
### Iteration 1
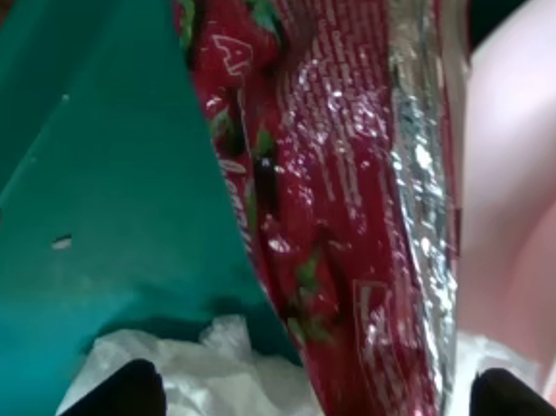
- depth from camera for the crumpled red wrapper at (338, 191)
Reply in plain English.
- The camera is 4.6 inches from the crumpled red wrapper at (338, 191).
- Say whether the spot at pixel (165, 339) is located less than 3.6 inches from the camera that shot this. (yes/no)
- No
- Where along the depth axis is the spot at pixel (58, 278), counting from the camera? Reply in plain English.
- The depth is 6.9 inches.
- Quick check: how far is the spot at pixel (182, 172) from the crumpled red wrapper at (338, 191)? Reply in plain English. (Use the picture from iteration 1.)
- Close to 2.3 inches.
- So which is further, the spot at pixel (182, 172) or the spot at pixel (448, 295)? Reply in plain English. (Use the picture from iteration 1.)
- The farther one is the spot at pixel (182, 172).

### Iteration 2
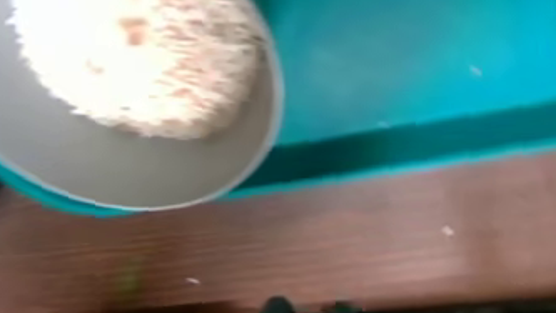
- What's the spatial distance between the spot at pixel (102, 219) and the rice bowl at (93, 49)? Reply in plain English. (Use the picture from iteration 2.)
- Approximately 4.8 inches.
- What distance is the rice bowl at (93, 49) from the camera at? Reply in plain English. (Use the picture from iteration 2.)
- The camera is 8.3 inches from the rice bowl at (93, 49).
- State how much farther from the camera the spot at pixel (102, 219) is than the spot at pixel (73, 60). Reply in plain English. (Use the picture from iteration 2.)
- Depth difference is 3.5 inches.
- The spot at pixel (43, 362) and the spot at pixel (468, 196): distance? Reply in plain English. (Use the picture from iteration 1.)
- approx 5.1 inches
